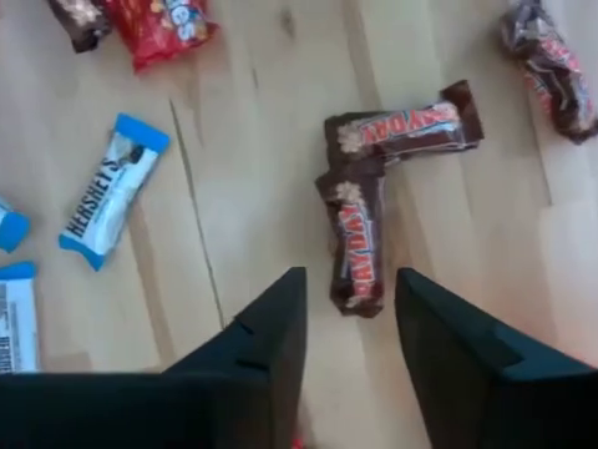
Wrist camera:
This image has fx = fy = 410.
Input: Tell me how far into the scene the point at [203, 359] sits, measured from the camera.
Output: around 6.3 cm
Input: What distance is the point at [37, 262] from the camera at?
Output: around 26.7 cm
Input: Calculate the distance from the point at [50, 425] to the point at [371, 187].
Output: around 21.3 cm
Input: Find out if the point at [258, 241] is farther than 50 cm from the camera
True or false?
Output: false
Input: I'd like the distance from the camera to the point at [496, 203].
Output: around 26.1 cm
Input: The point at [371, 187] and the point at [50, 425]: which of them is farther from the lens?
Output: the point at [371, 187]
Input: How far off is the point at [202, 157] from whoever took this picture?
Output: around 26.3 cm
Input: Between the point at [258, 241] and the point at [37, 262], how far is it?
Output: around 14.1 cm
